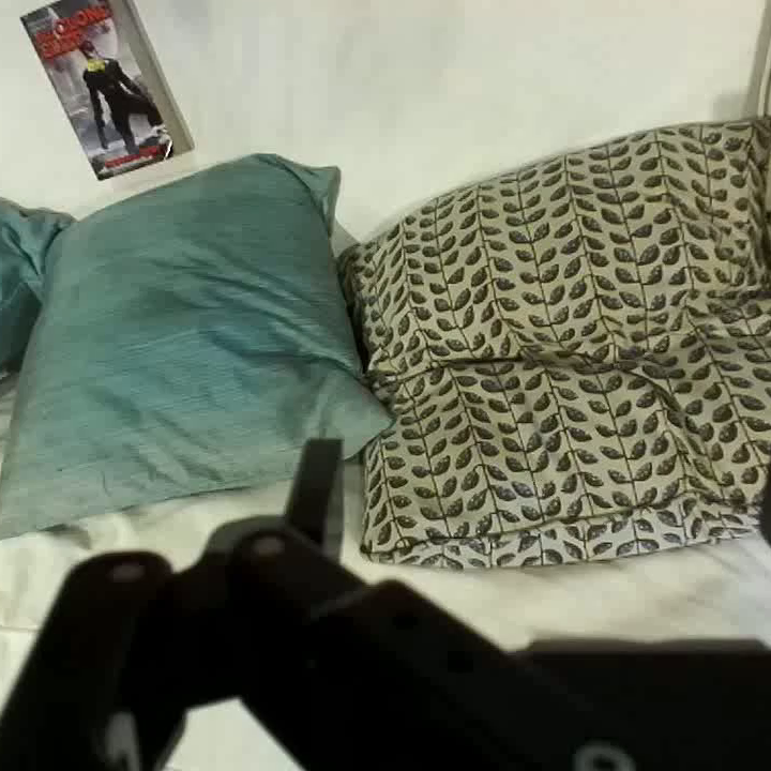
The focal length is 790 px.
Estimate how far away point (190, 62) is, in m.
0.707
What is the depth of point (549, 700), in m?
0.076
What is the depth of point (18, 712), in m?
0.084
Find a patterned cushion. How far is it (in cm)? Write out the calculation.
Pixel: (598, 367)
Edges: (543, 160), (657, 550)
Size in pixels = √((657 − 543)² + (550 − 160)²) = 406 px
Physical size ≈ 36.3 cm
Distance = focal length × physical size ÷ size in pixels = 790 × 36.3 ÷ 406 = 70.6 cm
